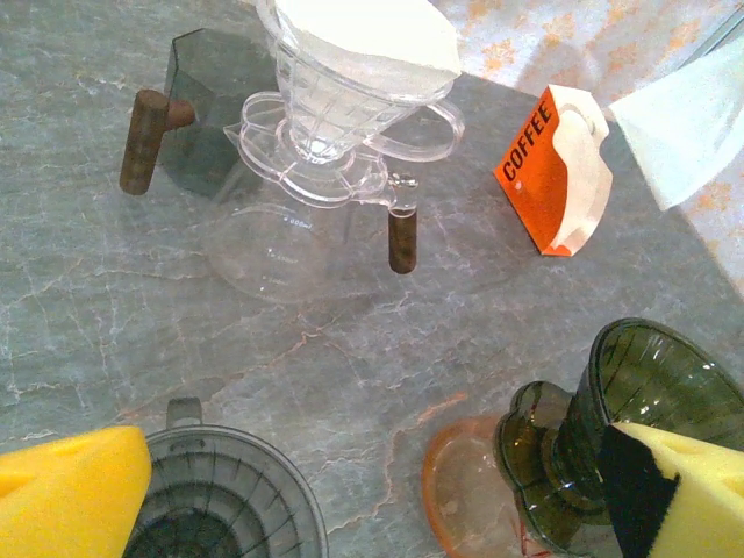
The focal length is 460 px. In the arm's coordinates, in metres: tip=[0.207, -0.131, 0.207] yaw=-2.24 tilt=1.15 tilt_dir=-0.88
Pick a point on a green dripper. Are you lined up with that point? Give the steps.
Green dripper: at (657, 407)
Going straight down, the gripper lands at: (229, 547)
Gap right in the image ~ 0.192 m
Gap up in the image ~ 0.063 m
Image right, in the arm's axes = (cos(yaw), sin(yaw)) = (cos(-2.24), sin(-2.24)) = (-0.620, -0.784)
Image up, in the arm's axes = (-sin(yaw), cos(yaw)) = (0.784, -0.620)
Move = gap right * image right + gap up * image up = 0.192 * (-0.620, -0.784) + 0.063 * (0.784, -0.620) = (-0.070, -0.190) m
Goal = tip + move = (0.207, -0.131) + (-0.070, -0.190) = (0.137, -0.321) m
Length of the move = sqrt((-0.070)**2 + (-0.190)**2) = 0.202 m
Lined up (within 0.02 m)? 0.202 >= 0.02, so no
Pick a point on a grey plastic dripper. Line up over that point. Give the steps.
Grey plastic dripper: at (222, 506)
Going straight down, the gripper lands at: (229, 547)
Gap right in the image ~ -0.008 m
Gap up in the image ~ 0.015 m
Image right, in the arm's axes = (cos(yaw), sin(yaw)) = (cos(-2.24), sin(-2.24)) = (-0.620, -0.784)
Image up, in the arm's axes = (-sin(yaw), cos(yaw)) = (0.784, -0.620)
Move = gap right * image right + gap up * image up = -0.008 * (-0.620, -0.784) + 0.015 * (0.784, -0.620) = (0.017, -0.003) m
Goal = tip + move = (0.207, -0.131) + (0.017, -0.003) = (0.224, -0.134) m
Length of the move = sqrt(0.017**2 + (-0.003)**2) = 0.017 m
Lined up before the move (within 0.02 m)? 0.017 < 0.02, so yes
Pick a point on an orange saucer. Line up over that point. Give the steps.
Orange saucer: at (465, 481)
Going straight down, the gripper lands at: (229, 547)
Gap right in the image ~ 0.160 m
Gap up in the image ~ 0.053 m
Image right, in the arm's axes = (cos(yaw), sin(yaw)) = (cos(-2.24), sin(-2.24)) = (-0.620, -0.784)
Image up, in the arm's axes = (-sin(yaw), cos(yaw)) = (0.784, -0.620)
Move = gap right * image right + gap up * image up = 0.160 * (-0.620, -0.784) + 0.053 * (0.784, -0.620) = (-0.058, -0.158) m
Goal = tip + move = (0.207, -0.131) + (-0.058, -0.158) = (0.149, -0.289) m
Length of the move = sqrt((-0.058)**2 + (-0.158)**2) = 0.168 m
Lined up before the move (within 0.02 m)? 0.168 >= 0.02, so no
